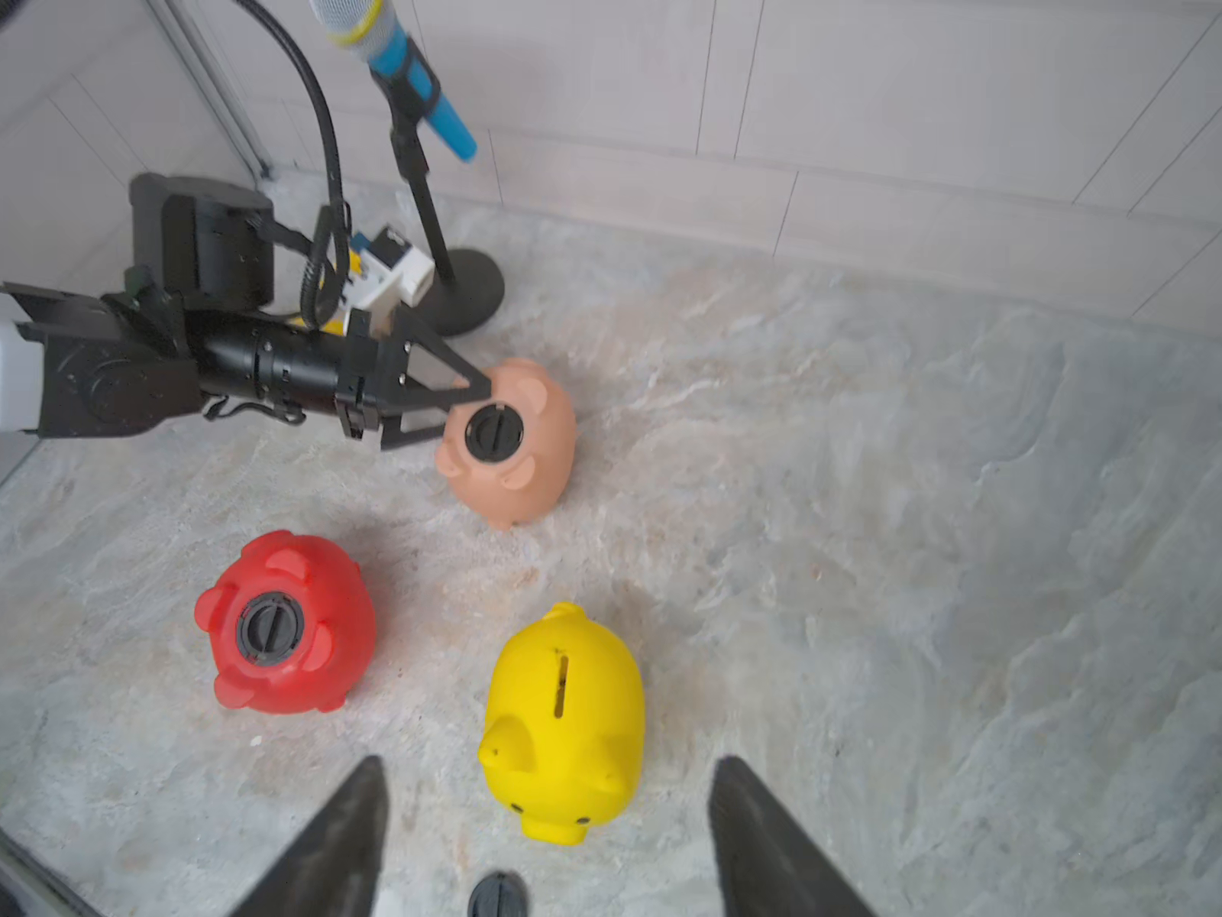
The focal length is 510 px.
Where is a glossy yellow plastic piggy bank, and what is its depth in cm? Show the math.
Pixel: (567, 708)
Endpoints: (487, 709), (643, 738)
Span in pixels = sqrt((643 - 487)^2 + (738 - 709)^2) = 159 px
Real span ≈ 9.1 cm
Depth = focal length * real span / span in pixels = 510 * 9.1 / 159 = 29.2 cm
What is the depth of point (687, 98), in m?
0.472
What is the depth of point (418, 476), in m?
0.478
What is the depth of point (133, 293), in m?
0.306
